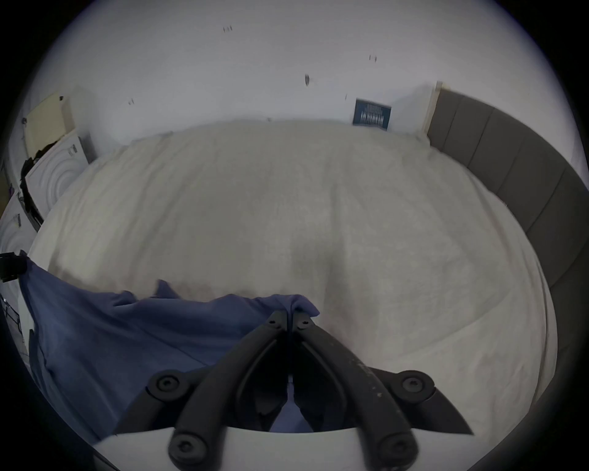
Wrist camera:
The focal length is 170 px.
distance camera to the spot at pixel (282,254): 0.193 meters
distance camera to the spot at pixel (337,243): 0.203 meters
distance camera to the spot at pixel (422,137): 0.574 meters
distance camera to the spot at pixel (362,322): 0.146 meters
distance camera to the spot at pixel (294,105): 0.639 meters
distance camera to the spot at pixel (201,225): 0.217 meters
